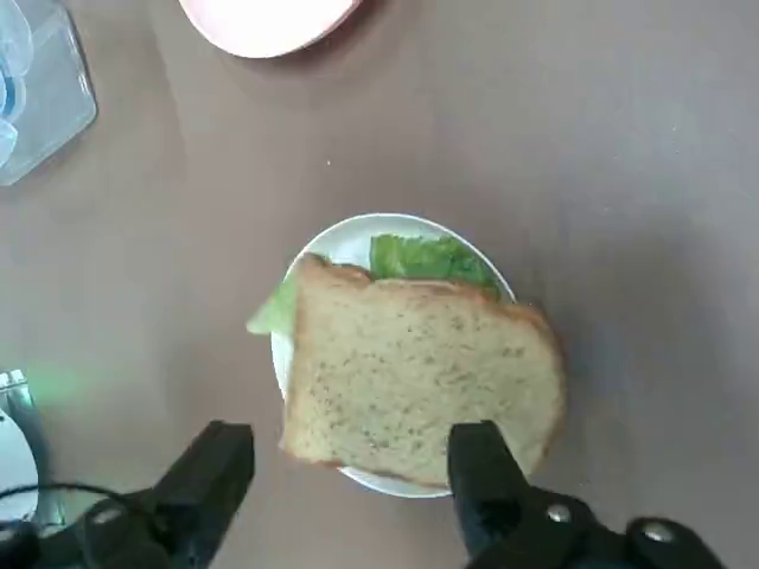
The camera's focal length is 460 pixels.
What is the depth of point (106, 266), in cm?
45.4
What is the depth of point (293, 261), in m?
0.321
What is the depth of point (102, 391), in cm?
48.2
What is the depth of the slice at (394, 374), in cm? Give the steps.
Actual size: about 13.8 cm
Opposite edges: (295, 355), (562, 407)
Apparent size = sqrt((562 - 295)^2 + (407 - 355)^2) = 272 px
Depth = focal length * actual size / apparent size = 460 * 13.8 / 272 = 23.3 cm
